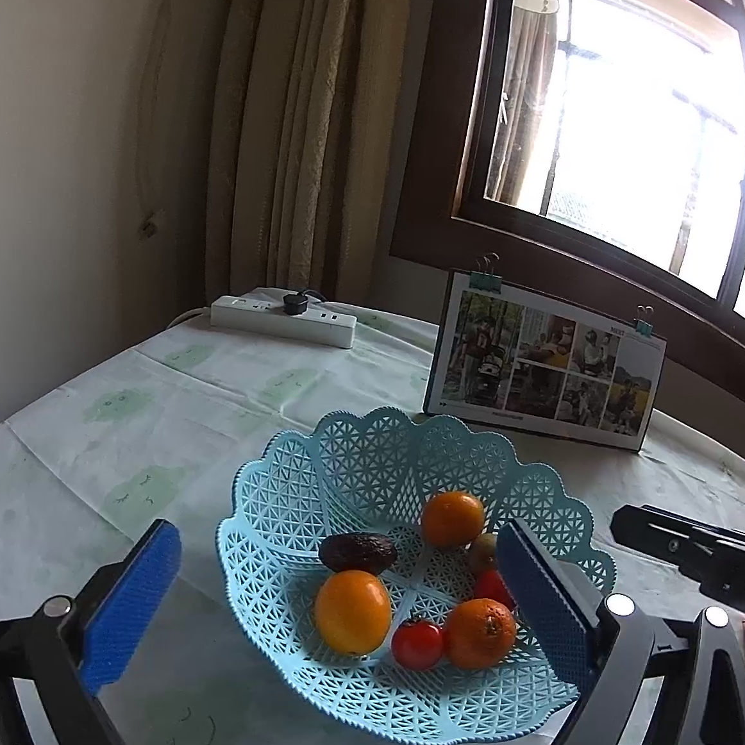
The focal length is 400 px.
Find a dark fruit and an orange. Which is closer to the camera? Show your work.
Dark fruit: pixel (369, 552), depth ~ 19.6 cm
Orange: pixel (351, 604), depth ~ 16.7 cm
Depths: 16.7 < 19.6
Closer to the camera: orange
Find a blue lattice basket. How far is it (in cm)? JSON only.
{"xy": [358, 474], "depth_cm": 26.5}
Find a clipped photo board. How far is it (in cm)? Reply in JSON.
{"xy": [522, 359], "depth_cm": 36.2}
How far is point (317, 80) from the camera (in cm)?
51.6
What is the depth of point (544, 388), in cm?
36.9
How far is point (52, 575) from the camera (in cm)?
17.7
